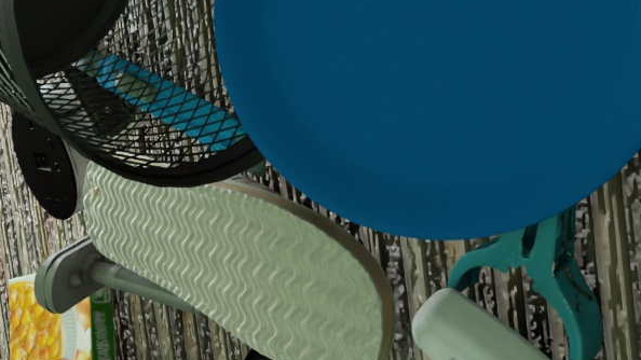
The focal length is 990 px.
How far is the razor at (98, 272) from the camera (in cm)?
72.1
